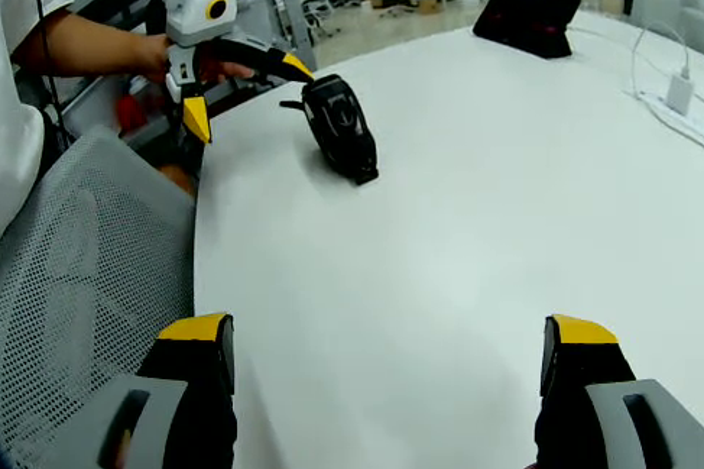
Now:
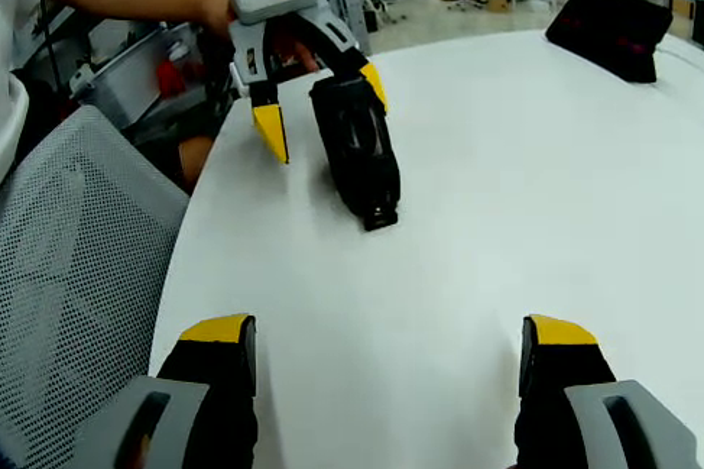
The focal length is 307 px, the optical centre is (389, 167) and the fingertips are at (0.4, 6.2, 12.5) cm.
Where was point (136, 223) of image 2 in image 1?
[152, 227]
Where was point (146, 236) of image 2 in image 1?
[164, 238]
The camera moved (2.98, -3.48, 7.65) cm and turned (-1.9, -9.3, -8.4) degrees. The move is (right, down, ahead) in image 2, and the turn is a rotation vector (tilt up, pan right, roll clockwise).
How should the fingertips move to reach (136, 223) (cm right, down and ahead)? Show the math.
Match in image 1: (152, 227)
Lens distortion: too large to triangulate
Depth by eye ≈ 21.6 cm
Right of the camera ≈ -24.1 cm
Down from the camera ≈ 5.4 cm
Offset = (right, down, depth) − fingertips = (-24.1, 5.4, 21.6) − (0.4, 6.2, 12.5) = (-24.5, -0.8, 9.1) cm
Is that point where the fingertips would close? no
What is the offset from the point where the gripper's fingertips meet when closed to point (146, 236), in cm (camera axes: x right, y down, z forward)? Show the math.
Match in image 1: (164, 238)
Lens distortion: too large to triangulate
Depth by eye ≈ 22.0 cm
Right of the camera ≈ -23.1 cm
Down from the camera ≈ 6.6 cm
Offset = (right, down, depth) − fingertips = (-23.1, 6.6, 22.0) − (0.4, 6.2, 12.5) = (-23.5, 0.4, 9.5) cm
Is that point where the fingertips would close? no
